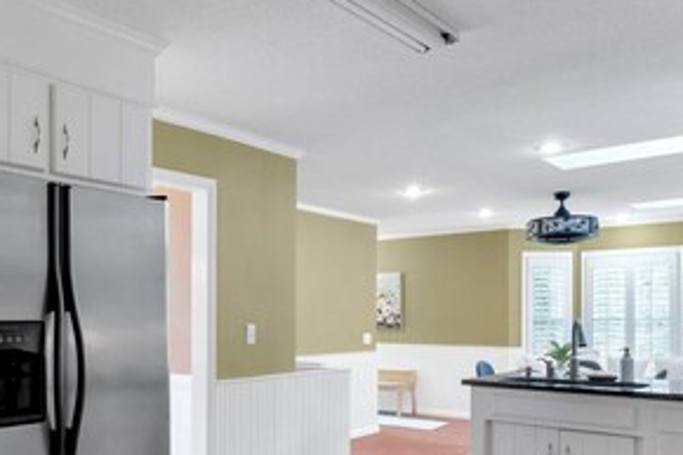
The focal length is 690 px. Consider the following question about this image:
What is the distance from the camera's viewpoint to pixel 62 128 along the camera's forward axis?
2533 mm

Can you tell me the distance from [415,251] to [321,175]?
13.8ft

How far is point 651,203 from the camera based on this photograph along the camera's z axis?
314 inches

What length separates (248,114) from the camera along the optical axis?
4099 millimetres

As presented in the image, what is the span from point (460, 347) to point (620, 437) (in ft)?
17.7

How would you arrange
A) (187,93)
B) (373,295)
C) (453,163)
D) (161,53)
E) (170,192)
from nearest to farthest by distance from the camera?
(161,53) < (187,93) < (170,192) < (453,163) < (373,295)

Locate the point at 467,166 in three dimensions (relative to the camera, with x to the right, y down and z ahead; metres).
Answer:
(0.91, -0.44, 5.82)

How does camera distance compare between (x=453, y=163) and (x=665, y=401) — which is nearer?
(x=665, y=401)

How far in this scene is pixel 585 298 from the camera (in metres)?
9.36

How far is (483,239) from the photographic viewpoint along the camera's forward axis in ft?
31.2

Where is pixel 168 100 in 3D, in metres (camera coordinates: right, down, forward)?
(-0.96, -0.69, 3.79)

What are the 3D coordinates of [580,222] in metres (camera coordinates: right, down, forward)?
(1.62, 0.01, 5.44)

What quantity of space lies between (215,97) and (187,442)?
8.03 feet

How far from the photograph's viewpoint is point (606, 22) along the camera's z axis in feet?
10.4

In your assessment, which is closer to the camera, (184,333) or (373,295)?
(184,333)

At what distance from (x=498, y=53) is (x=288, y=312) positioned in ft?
7.02

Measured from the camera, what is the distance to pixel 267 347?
4.52 meters

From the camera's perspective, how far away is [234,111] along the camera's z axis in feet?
13.3

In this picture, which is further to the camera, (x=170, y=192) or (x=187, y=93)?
(x=170, y=192)

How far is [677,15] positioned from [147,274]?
7.49ft

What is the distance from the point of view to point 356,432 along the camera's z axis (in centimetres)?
758

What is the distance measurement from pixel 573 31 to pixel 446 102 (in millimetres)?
956

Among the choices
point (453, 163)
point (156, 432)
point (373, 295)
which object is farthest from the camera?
point (373, 295)
